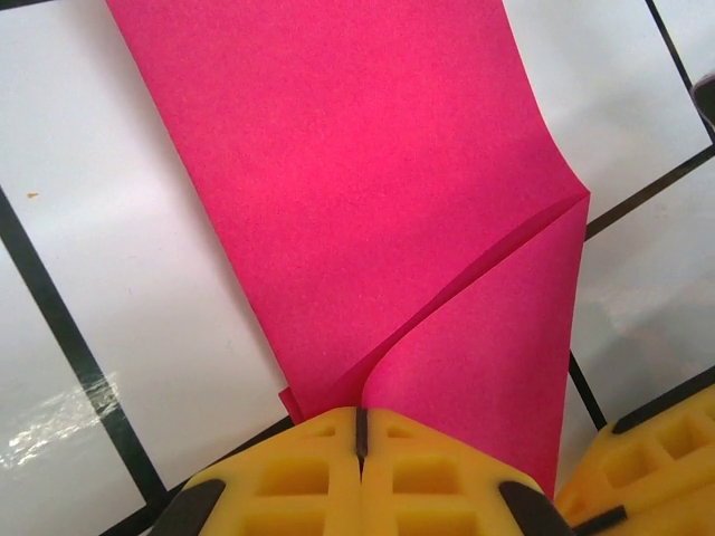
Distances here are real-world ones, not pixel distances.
| dist the point at 509,270 to the point at 437,466 | 0.06 metres |
| estimated 3D distance, the point at 361,188 to the point at 113,77 | 0.06 metres |
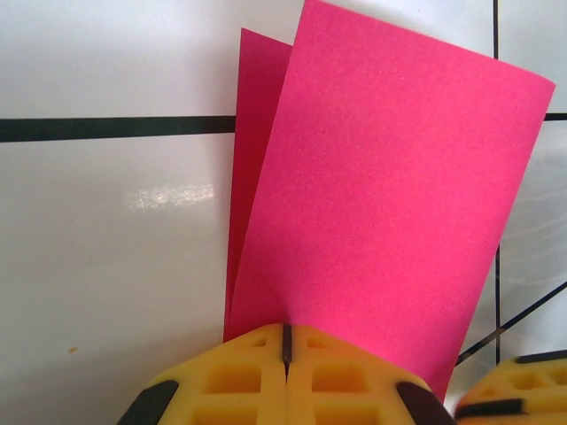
| dist the point at 469,72 to the point at 139,321 | 0.10 metres |
| estimated 3D distance, the point at 132,146 to the point at 461,60 | 0.08 metres |
